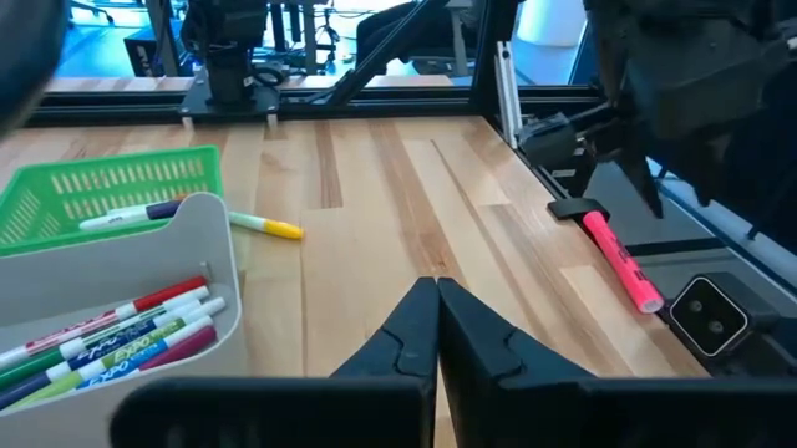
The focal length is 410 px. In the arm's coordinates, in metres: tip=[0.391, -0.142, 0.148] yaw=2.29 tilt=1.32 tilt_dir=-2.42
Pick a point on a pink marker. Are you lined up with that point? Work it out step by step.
Pink marker: pixel (617, 260)
Where the gripper would land if lowered straight down: below the image
Offset right in the image: about 0.184 m
Offset up in the image: about 0.203 m
Image right, in the arm's axes = (cos(yaw), sin(yaw)) = (cos(2.29), sin(2.29)) = (-0.659, 0.752)
Image up, in the arm's axes = (-sin(yaw), cos(yaw)) = (-0.752, -0.659)
Move = offset right * image right + offset up * image up = 0.184 * (-0.659, 0.752) + 0.203 * (-0.752, -0.659) = (-0.274, 0.005) m
Target = tip + move = (0.391, -0.142) + (-0.274, 0.005) = (0.117, -0.137) m
Length of the move = sqrt((-0.274)^2 + 0.005^2) = 0.274 m
Lined up (within 0.02 m)? 0.274 >= 0.02, so no
